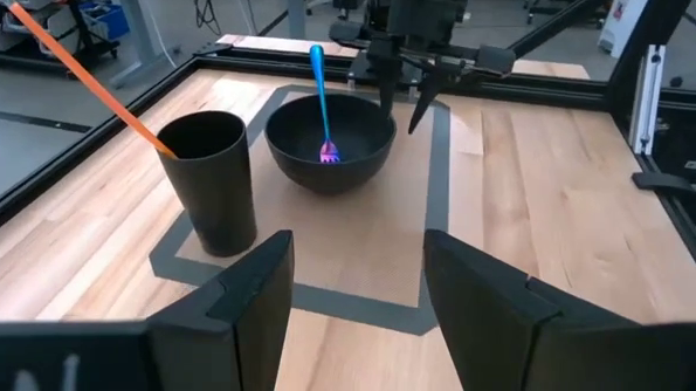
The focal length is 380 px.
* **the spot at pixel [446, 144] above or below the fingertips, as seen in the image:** above
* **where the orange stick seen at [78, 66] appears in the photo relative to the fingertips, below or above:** above
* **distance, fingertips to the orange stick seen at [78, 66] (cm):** 23.0
